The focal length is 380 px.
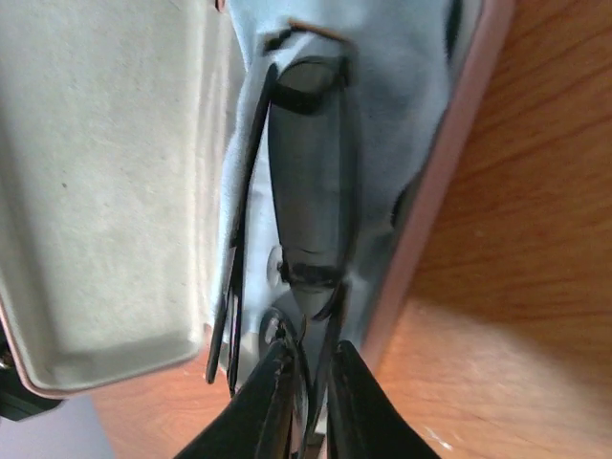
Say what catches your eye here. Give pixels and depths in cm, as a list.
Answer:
- sunglasses [306,182]: 9.4 cm
- light-blue cloth [402,86]: 8.3 cm

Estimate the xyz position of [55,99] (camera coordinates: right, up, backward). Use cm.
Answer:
(-7.0, 3.6, -10.3)

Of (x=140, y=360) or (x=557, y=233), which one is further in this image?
(x=140, y=360)

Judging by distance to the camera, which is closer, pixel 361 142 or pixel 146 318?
pixel 361 142

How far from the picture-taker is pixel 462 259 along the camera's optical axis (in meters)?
0.090

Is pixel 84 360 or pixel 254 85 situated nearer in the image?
pixel 254 85

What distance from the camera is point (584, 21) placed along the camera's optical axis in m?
0.063

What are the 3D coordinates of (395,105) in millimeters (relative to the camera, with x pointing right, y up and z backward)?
(20, 28, -85)

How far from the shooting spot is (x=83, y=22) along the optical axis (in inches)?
3.86

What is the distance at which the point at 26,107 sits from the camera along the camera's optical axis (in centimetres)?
10.0

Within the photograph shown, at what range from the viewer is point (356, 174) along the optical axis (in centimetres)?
9.2

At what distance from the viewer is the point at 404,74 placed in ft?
0.268

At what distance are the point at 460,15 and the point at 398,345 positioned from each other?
3.39 inches

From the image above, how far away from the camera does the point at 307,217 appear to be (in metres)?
0.097

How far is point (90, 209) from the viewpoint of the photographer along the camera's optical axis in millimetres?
123

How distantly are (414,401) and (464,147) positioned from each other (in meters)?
0.077

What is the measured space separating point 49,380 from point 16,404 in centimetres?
3.4

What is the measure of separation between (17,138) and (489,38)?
0.120 meters
